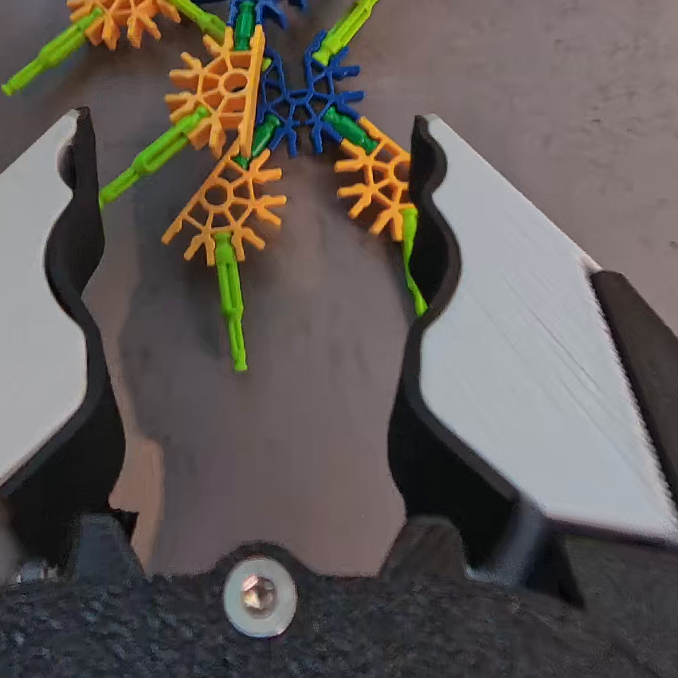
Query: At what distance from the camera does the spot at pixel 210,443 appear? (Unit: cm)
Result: 18
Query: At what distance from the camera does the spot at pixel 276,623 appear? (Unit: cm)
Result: 6
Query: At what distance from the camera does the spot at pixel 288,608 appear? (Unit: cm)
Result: 6
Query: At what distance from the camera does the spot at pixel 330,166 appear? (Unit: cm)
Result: 18
